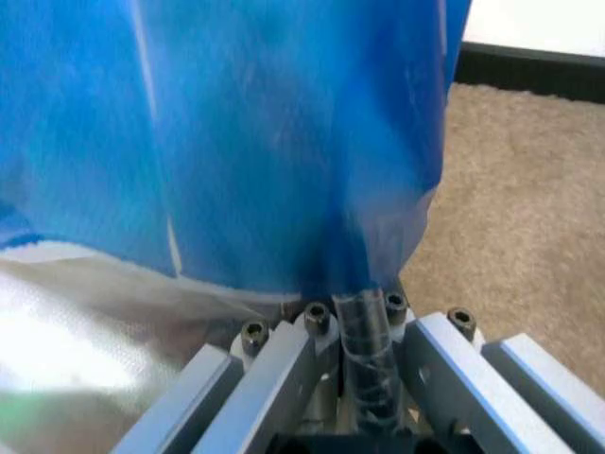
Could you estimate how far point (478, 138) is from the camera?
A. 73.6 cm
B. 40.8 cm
B.
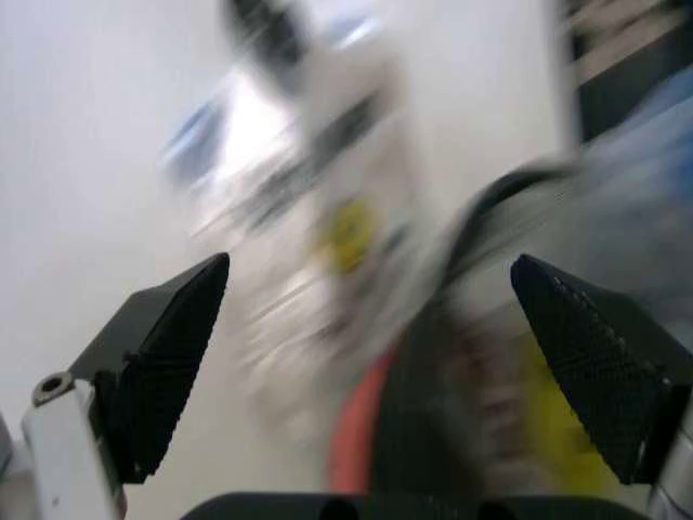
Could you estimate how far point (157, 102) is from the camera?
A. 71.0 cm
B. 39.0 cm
B.
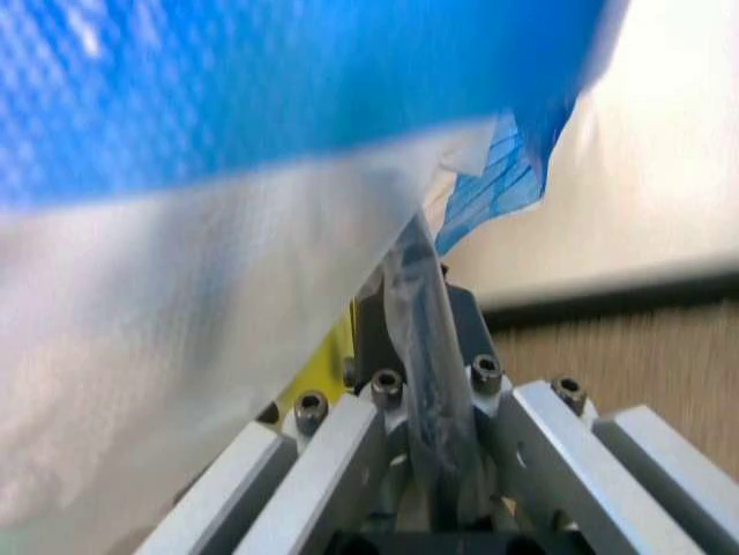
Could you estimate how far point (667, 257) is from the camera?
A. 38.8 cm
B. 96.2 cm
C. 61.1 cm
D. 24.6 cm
A.
